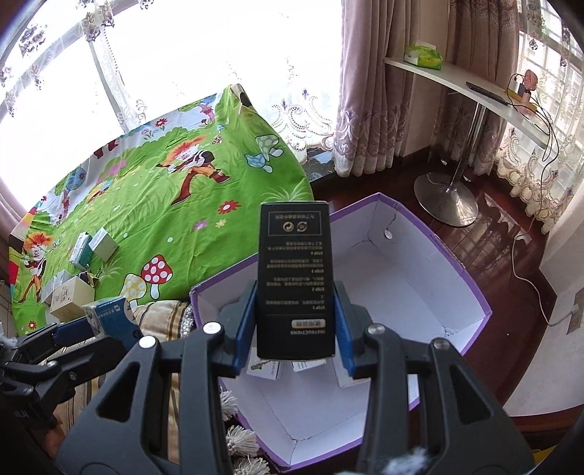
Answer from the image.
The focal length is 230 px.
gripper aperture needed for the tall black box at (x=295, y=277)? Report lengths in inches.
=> 1.4
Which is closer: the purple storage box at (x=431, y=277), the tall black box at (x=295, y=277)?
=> tall black box
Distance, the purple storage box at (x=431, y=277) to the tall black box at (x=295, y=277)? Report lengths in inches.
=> 10.6
